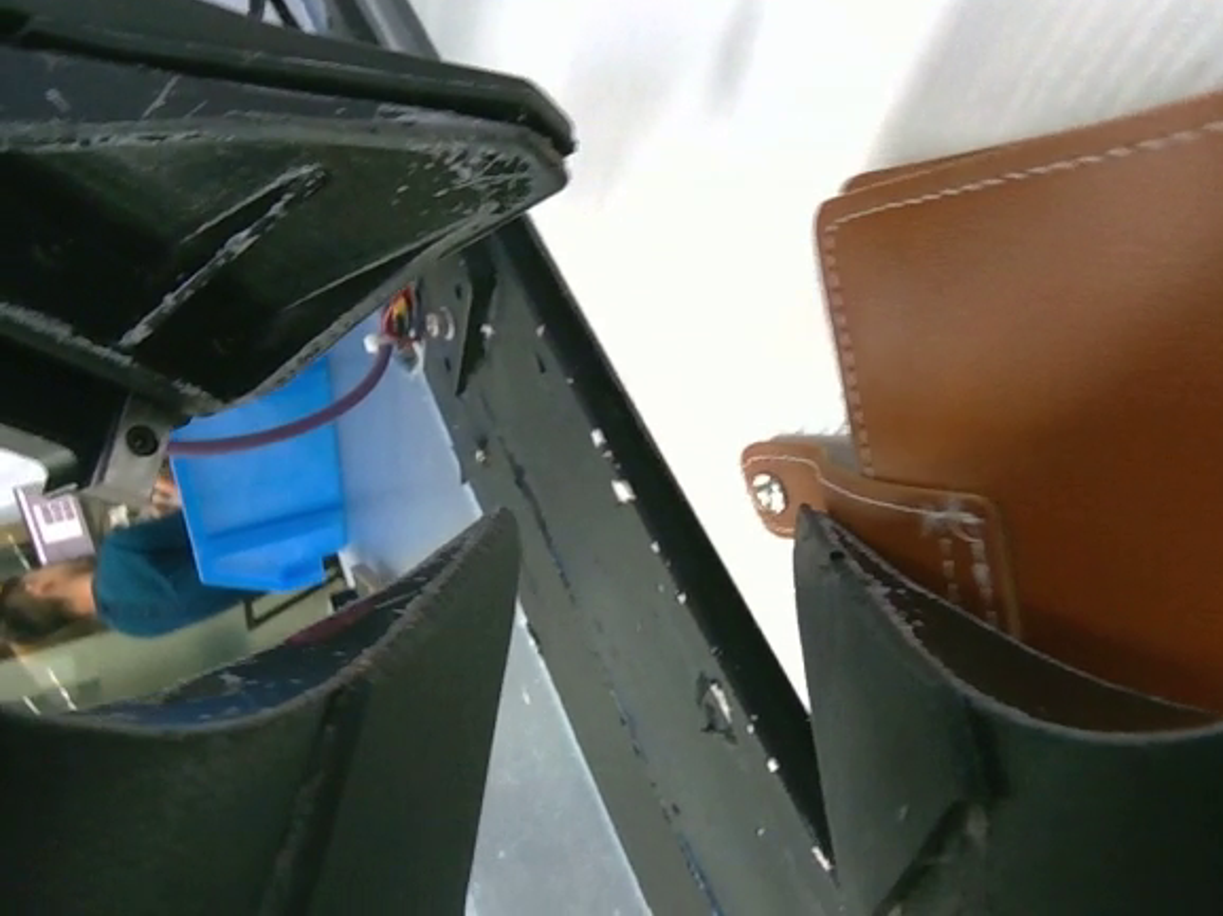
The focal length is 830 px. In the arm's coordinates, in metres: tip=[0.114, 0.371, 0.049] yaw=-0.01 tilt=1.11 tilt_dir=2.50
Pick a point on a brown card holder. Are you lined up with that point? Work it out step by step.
Brown card holder: at (1092, 324)
Going straight down, the gripper lands at: (782, 494)
Offset right in the image ≈ 0.064 m
Offset up in the image ≈ 0.047 m
Image right, in the arm's axes = (cos(yaw), sin(yaw)) = (cos(-0.01), sin(-0.01)) = (1.000, -0.010)
Image up, in the arm's axes = (-sin(yaw), cos(yaw)) = (0.010, 1.000)
Move = offset right · image right + offset up · image up = 0.064 · (1.000, -0.010) + 0.047 · (0.010, 1.000) = (0.064, 0.046) m
Target = tip + move = (0.114, 0.371) + (0.064, 0.046) = (0.178, 0.417) m
Distance to move = √(0.064² + 0.046²) = 0.079 m
Lined up (within 0.02 m)? 0.079 ≥ 0.02, so no
